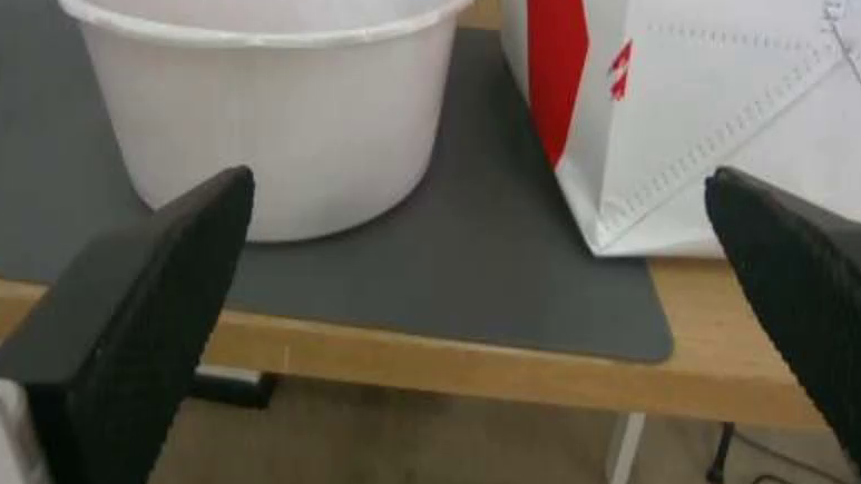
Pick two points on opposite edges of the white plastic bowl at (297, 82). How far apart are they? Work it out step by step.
Real size ~ 16.7 cm
Edge pixels: (99, 82), (443, 82)
Apparent size = 443 - 99 = 344 px
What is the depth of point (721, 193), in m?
0.112
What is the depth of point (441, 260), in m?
0.274
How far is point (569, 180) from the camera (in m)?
0.291
